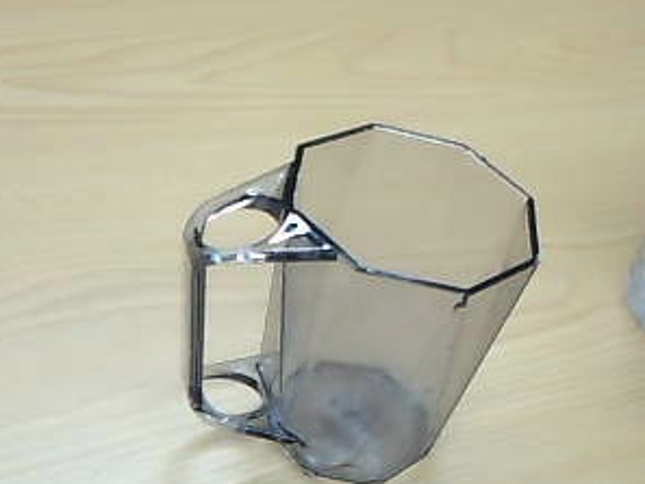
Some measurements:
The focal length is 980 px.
Next, the distance between pixel (257, 378) and pixel (224, 24). Report lengths in inches. 11.3
depth from camera for pixel (498, 5)
Report lengths in inches. 26.3
How far from the camera would you say pixel (257, 378) is (inches)? 13.4
How far off is pixel (131, 37) from whoever took this picture (inches)? 21.3
